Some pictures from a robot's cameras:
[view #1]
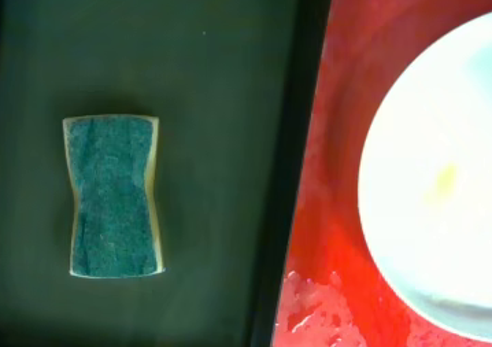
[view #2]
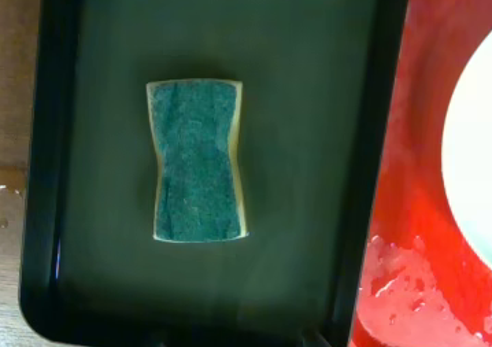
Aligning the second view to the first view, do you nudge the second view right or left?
left
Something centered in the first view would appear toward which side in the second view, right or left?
right
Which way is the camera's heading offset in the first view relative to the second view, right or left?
right
